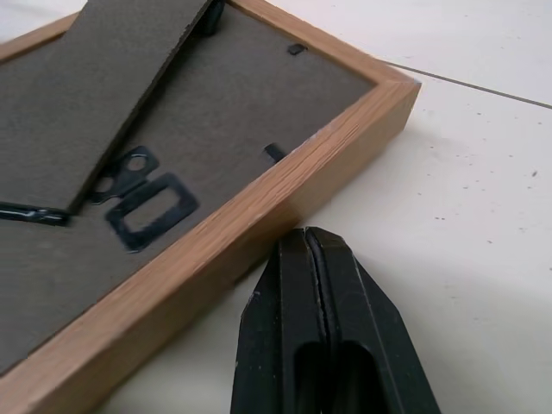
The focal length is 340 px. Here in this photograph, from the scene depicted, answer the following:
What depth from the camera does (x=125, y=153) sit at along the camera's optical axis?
10.5cm

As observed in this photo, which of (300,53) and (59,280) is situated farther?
(300,53)

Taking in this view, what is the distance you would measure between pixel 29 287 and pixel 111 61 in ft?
0.28

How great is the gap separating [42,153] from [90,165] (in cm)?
1.8

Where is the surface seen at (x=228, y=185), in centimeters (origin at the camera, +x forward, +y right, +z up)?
(9.3, -1.2, 0.6)

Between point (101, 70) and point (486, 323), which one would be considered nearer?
point (486, 323)

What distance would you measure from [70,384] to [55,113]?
88 mm

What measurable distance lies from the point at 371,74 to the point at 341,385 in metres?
0.09

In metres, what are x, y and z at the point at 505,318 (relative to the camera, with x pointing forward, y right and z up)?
(0.087, 0.061, -0.029)

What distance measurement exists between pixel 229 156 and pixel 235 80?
0.112 ft

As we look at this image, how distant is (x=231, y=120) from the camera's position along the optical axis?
10.7 cm

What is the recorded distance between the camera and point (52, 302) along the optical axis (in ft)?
0.25

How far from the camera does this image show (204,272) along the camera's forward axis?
3.08 inches

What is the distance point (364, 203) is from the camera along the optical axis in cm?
10.9

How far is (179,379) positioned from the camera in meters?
0.08

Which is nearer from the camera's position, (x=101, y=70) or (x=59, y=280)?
(x=59, y=280)

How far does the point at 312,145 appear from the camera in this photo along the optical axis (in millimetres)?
94

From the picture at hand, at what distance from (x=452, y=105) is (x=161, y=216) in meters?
0.12

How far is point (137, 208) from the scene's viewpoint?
9.3cm

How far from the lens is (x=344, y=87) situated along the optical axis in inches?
4.29

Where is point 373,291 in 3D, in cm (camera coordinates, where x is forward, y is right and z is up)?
(6.7, 2.0, -1.7)
